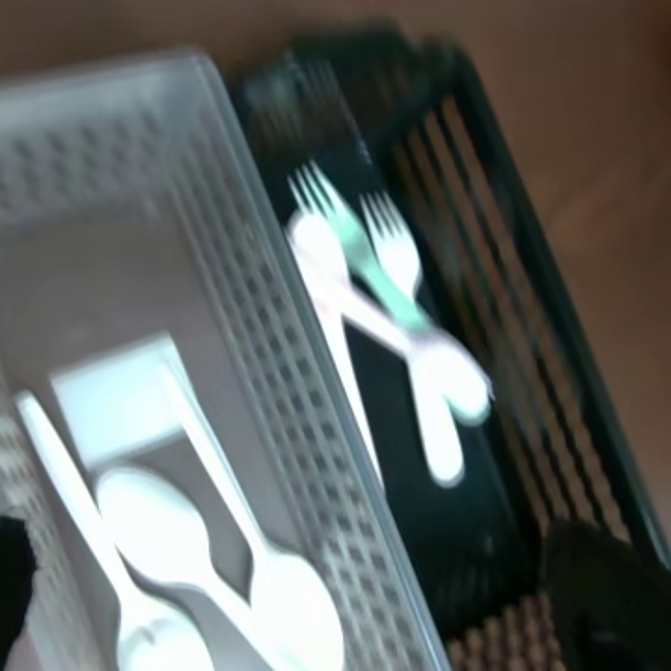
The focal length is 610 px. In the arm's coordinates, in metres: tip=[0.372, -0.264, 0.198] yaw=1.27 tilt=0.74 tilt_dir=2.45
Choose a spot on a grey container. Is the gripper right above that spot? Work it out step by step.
Grey container: pixel (84, 230)
Where the gripper would land: (137, 494)
Error right in the image ≈ -0.033 m
Error up in the image ≈ 0.127 m
Image right, in the arm's axes = (cos(yaw), sin(yaw)) = (cos(1.27), sin(1.27)) = (0.296, 0.955)
Image up, in the arm's axes = (-sin(yaw), cos(yaw)) = (-0.955, 0.296)
Move = error right × image right + error up × image up = -0.033 × (0.296, 0.955) + 0.127 × (-0.955, 0.296) = (-0.131, 0.006) m
Target = tip + move = (0.372, -0.264) + (-0.131, 0.006) = (0.241, -0.258) m
Distance to move = √((-0.131)² + 0.006²) = 0.131 m
Lined up (within 0.02 m)? 0.131 ≥ 0.02, so no
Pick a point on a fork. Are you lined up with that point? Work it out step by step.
Fork: pixel (396, 248)
Where the gripper would land: (137, 494)
Error right in the image ≈ 0.129 m
Error up in the image ≈ 0.131 m
Image right, in the arm's axes = (cos(yaw), sin(yaw)) = (cos(1.27), sin(1.27)) = (0.296, 0.955)
Image up, in the arm's axes = (-sin(yaw), cos(yaw)) = (-0.955, 0.296)
Move = error right × image right + error up × image up = 0.129 × (0.296, 0.955) + 0.131 × (-0.955, 0.296) = (-0.087, 0.162) m
Target = tip + move = (0.372, -0.264) + (-0.087, 0.162) = (0.285, -0.102) m
Distance to move = √((-0.087)² + 0.162²) = 0.184 m
Lined up (within 0.02 m)? 0.184 ≥ 0.02, so no
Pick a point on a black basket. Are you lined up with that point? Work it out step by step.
Black basket: pixel (366, 105)
Where the gripper would land: (137, 494)
Error right in the image ≈ 0.103 m
Error up in the image ≈ 0.202 m
Image right, in the arm's axes = (cos(yaw), sin(yaw)) = (cos(1.27), sin(1.27)) = (0.296, 0.955)
Image up, in the arm's axes = (-sin(yaw), cos(yaw)) = (-0.955, 0.296)
Move = error right × image right + error up × image up = 0.103 × (0.296, 0.955) + 0.202 × (-0.955, 0.296) = (-0.162, 0.158) m
Target = tip + move = (0.372, -0.264) + (-0.162, 0.158) = (0.210, -0.106) m
Distance to move = √((-0.162)² + 0.158²) = 0.226 m
Lined up (within 0.02 m)? 0.226 ≥ 0.02, so no
